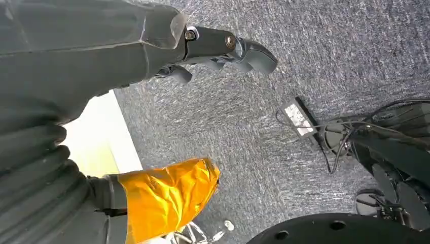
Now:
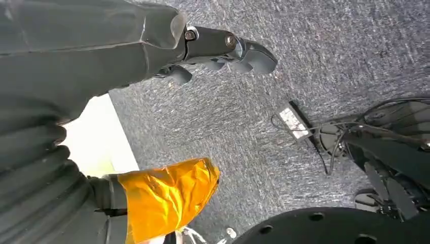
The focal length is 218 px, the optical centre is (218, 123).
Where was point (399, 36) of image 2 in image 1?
[415, 34]
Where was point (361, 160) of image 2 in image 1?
[367, 160]
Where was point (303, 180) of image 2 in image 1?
[305, 177]
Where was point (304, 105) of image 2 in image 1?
[310, 102]
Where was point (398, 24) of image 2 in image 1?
[415, 21]
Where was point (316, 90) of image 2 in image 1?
[323, 87]
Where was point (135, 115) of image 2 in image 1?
[136, 104]
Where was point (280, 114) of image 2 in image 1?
[285, 109]
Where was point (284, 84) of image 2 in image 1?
[291, 79]
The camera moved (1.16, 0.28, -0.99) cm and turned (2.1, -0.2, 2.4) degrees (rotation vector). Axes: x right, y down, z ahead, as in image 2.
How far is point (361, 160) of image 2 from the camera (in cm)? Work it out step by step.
Match in image 1: (367, 160)
Lens distortion: small
Without the rotation = (367, 160) rotated by (-2.1, 0.2, -2.4) degrees = (371, 162)
Shift in x = 371 - 361 = 10 px
Pixels from centre = 371 - 218 = 153 px
Depth = (focal length × move right - pixels from centre × move ahead) / shift = (218 × 1.16 - 153 × (-0.99)) / 10 = (252.88 - (-151.47)) / 10 = 404.35 / 10 = 40.4 cm
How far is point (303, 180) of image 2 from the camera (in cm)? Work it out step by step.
Match in image 1: (305, 177)
Lens distortion: small
Without the rotation = (305, 177) rotated by (-2.1, 0.2, -2.4) degrees = (309, 182)
Shift in x = 309 - 303 = 6 px, too small to triangulate
Depth by eye ≈ 62.3 cm
